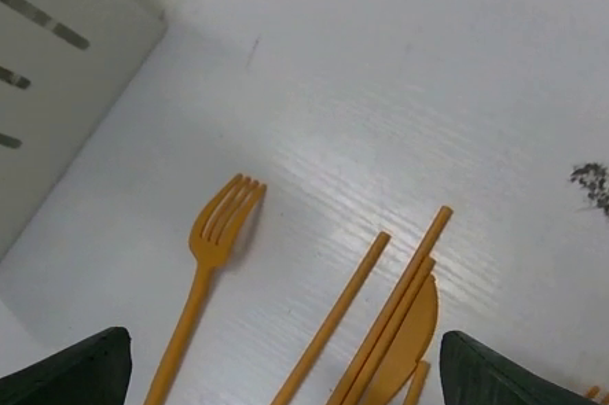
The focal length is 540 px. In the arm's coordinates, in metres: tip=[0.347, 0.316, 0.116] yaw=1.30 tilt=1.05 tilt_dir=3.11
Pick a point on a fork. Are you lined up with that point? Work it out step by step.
Fork: at (216, 228)
Where the gripper would land if it went straight down: (373, 342)
Error right in the image ~ -0.073 m
Error up in the image ~ 0.053 m
Image right, in the arm's axes = (cos(yaw), sin(yaw)) = (cos(1.30), sin(1.30)) = (0.267, 0.964)
Image up, in the arm's axes = (-sin(yaw), cos(yaw)) = (-0.964, 0.267)
Move = error right * image right + error up * image up = -0.073 * (0.267, 0.964) + 0.053 * (-0.964, 0.267) = (-0.071, -0.056) m
New position = tip + move = (0.347, 0.316) + (-0.071, -0.056) = (0.276, 0.260) m
Distance to move = sqrt((-0.071)**2 + (-0.056)**2) = 0.090 m
Lined up (within 0.02 m)? 0.090 >= 0.02, so no
